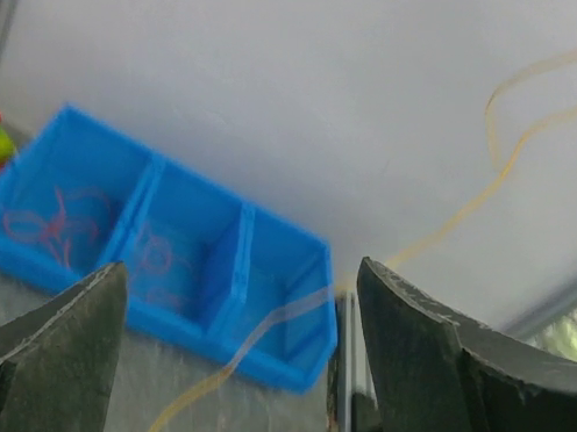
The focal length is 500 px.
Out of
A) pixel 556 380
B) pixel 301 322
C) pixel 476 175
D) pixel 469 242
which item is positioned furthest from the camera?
pixel 469 242

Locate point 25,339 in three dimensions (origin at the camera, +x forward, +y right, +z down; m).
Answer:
(0.084, -0.046, 0.022)

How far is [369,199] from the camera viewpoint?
2.768 feet

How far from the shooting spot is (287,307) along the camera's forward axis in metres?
0.821

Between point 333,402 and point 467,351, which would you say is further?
point 333,402

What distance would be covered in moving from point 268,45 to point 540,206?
0.501 metres

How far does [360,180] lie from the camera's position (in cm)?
82.6

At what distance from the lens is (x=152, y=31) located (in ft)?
2.336

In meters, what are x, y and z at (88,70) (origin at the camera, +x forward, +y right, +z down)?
(0.750, -0.310, -0.227)

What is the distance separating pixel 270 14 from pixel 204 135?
8.51 inches

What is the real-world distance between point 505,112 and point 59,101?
2.253 feet

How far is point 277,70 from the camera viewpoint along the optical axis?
2.405ft

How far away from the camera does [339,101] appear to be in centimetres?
75.4

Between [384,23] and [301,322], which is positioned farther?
[301,322]

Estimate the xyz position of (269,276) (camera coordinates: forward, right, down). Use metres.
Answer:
(0.858, -0.035, 0.104)

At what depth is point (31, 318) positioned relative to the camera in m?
0.095

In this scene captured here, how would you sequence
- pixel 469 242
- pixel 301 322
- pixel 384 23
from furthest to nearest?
pixel 469 242 → pixel 301 322 → pixel 384 23

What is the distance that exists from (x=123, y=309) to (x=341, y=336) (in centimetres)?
77.1

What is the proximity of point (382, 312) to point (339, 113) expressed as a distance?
0.667 metres

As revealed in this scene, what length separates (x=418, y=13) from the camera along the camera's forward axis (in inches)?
26.73

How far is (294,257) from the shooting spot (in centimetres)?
83.3

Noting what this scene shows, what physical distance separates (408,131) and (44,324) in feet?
2.412

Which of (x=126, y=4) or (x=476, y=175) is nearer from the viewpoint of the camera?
(x=126, y=4)
